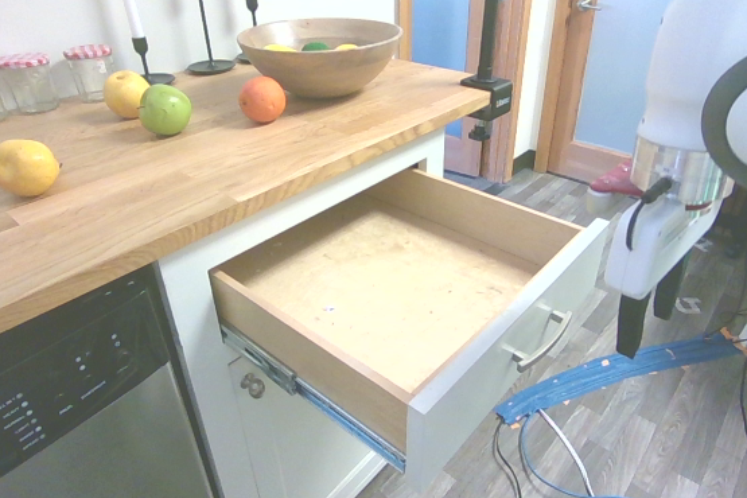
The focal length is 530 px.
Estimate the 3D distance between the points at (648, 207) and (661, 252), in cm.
4.4
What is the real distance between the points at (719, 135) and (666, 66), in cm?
10.8
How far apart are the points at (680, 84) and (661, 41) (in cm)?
4.2
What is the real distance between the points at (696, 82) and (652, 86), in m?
0.039
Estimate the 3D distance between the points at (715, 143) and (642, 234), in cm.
10.3
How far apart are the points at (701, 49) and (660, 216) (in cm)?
13.5
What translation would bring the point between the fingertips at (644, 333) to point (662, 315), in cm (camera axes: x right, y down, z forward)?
3.2, -1.4, 2.1
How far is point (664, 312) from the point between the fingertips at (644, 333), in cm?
4.1
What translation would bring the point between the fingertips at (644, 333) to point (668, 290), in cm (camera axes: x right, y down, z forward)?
3.0, -4.5, 0.8
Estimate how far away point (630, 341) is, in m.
0.526
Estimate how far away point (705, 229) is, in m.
0.550
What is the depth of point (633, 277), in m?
0.449
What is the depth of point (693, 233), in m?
0.517
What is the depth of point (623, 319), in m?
0.519
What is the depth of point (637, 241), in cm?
44.1
